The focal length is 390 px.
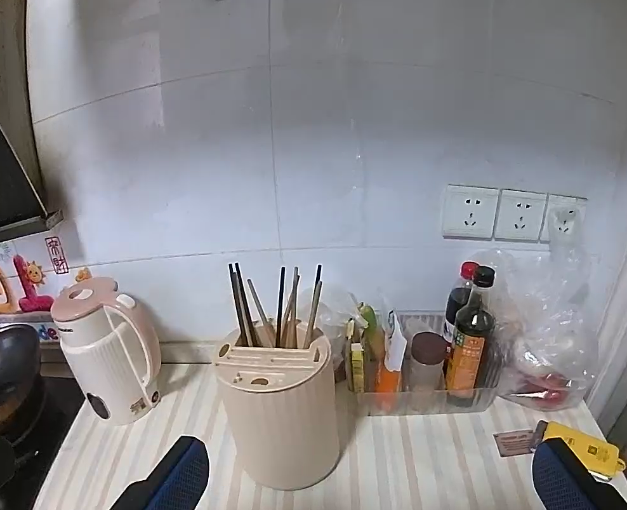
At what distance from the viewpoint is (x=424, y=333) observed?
59.6 centimetres

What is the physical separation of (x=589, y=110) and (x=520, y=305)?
364 millimetres

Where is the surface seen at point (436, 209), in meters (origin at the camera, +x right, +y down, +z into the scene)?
(0.195, -0.077, 0.612)

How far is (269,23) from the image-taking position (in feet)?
1.634

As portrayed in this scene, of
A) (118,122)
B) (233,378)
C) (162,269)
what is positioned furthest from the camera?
(162,269)

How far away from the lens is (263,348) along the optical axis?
0.473 meters

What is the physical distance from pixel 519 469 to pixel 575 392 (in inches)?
7.52

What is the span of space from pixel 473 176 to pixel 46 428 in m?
0.911

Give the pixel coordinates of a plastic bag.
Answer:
(547, 342)

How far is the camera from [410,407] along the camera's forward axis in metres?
0.597

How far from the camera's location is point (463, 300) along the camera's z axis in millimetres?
600

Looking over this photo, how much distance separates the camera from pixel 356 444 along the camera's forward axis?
1.826ft

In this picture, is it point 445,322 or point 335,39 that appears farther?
point 445,322

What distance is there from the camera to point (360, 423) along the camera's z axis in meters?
0.597

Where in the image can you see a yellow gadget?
(582, 446)

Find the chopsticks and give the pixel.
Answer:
[281,307]

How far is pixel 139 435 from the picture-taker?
1.939 feet

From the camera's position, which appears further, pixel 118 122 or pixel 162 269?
pixel 162 269

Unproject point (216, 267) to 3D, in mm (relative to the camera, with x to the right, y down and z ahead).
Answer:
(-173, 18, 683)

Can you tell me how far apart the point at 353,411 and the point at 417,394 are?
0.377ft
